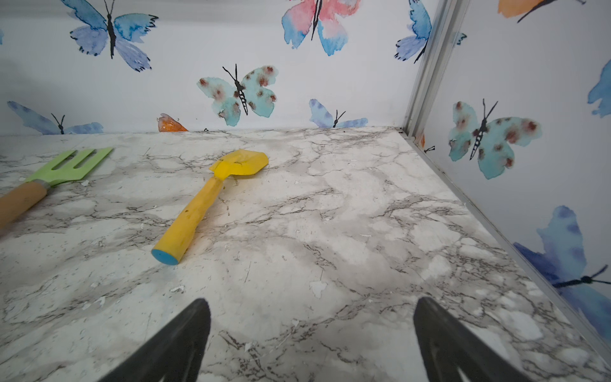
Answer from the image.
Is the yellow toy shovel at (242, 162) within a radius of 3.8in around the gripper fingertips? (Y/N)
N.

